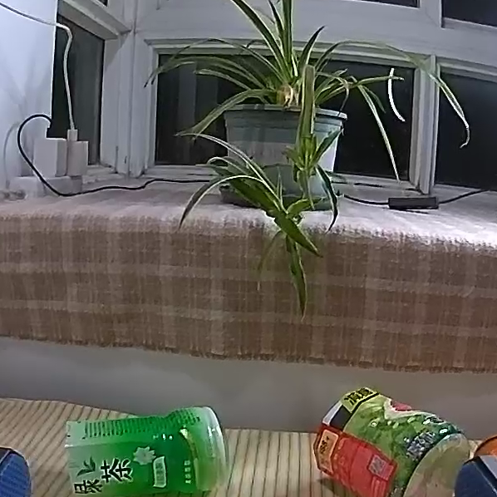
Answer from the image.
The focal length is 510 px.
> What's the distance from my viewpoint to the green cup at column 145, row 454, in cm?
35.3cm.
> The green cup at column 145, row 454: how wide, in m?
0.059m.
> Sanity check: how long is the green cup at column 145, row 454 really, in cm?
11.5cm.
